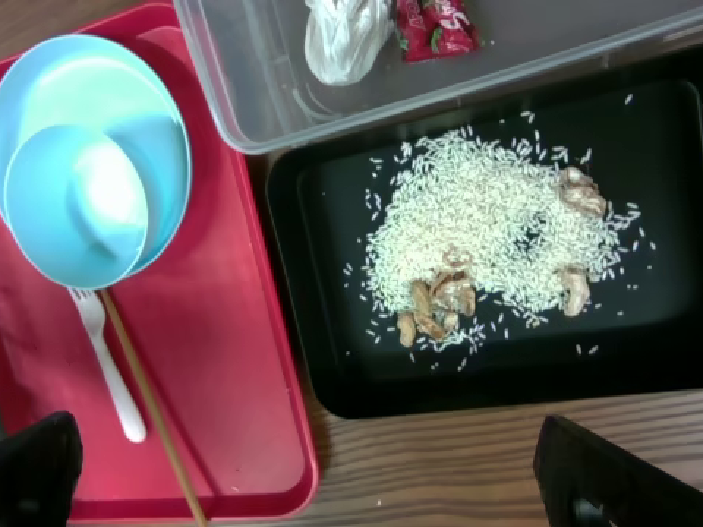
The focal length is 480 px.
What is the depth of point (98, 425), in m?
0.432
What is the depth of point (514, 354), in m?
0.326
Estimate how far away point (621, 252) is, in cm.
29.7
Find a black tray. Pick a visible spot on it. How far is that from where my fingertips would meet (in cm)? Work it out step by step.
Where the fingertips would meet: pixel (306, 437), depth ≈ 9.5 cm
Black tray: pixel (681, 144), depth ≈ 27.8 cm
Ahead = object depth - fingertip depth = 27.8 - 9.5 = 18.3 cm
Right of the fingertips ≈ 22.2 cm
Down from the fingertips ≈ -10.5 cm
Straight-line distance = sqrt(ahead^2 + right^2 + down^2) = sqrt(18.3^2 + 22.2^2 + (-10.5)^2) = 30.6 cm
